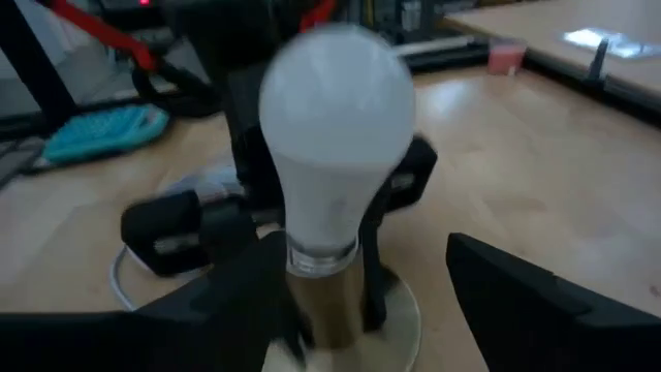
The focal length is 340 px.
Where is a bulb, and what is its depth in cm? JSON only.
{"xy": [338, 92], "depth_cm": 9.1}
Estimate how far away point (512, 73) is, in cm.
49.6
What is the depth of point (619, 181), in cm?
27.9
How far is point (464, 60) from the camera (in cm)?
54.1
